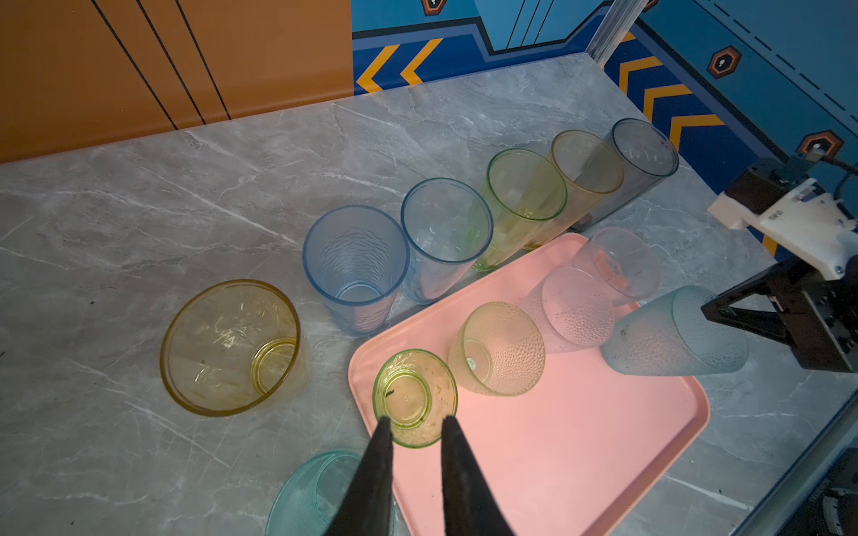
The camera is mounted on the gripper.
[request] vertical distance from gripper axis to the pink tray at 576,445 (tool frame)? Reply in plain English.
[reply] The up/down move of the end effector in its own frame that lines it up with the pink tray is 9.2 inches down.
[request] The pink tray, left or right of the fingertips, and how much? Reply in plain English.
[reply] For the fingers to line up with the pink tray, the hand should shift 6.9 inches to the right.
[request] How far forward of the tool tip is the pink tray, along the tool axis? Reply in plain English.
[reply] Ignoring sideways offset, the pink tray is ahead of the fingertips along the gripper's pointing direction by 5.9 inches.
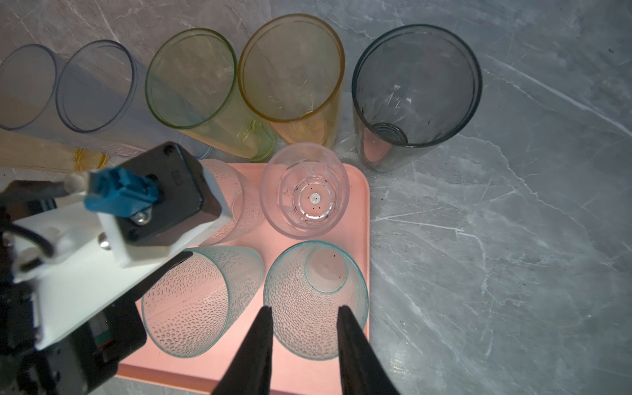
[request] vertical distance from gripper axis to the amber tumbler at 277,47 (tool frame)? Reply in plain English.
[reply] The up/down move of the end effector in its own frame that lines it up with the amber tumbler at 277,47 is 4.2 inches up.
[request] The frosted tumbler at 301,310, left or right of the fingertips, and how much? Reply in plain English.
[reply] For the fingers to line up with the frosted tumbler at 301,310, the hand should shift 0.3 inches to the left.
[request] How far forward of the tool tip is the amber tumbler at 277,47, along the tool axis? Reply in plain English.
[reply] Ignoring sideways offset, the amber tumbler at 277,47 is ahead of the fingertips along the gripper's pointing direction by 5.9 inches.
